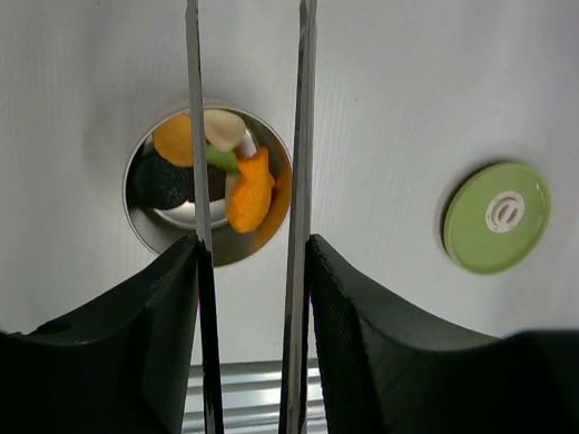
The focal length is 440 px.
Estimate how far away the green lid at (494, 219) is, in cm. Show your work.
Physical size ~ 11.6 cm
Opposite edges: (454, 260), (540, 174)
Size in pixels = sqrt((540 - 454)**2 + (260 - 174)**2) = 122 px
Depth = focal length * physical size / size in pixels = 440 * 11.6 / 122 = 41.8 cm
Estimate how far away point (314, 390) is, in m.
0.445
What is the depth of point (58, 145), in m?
0.320
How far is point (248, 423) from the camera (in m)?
0.438
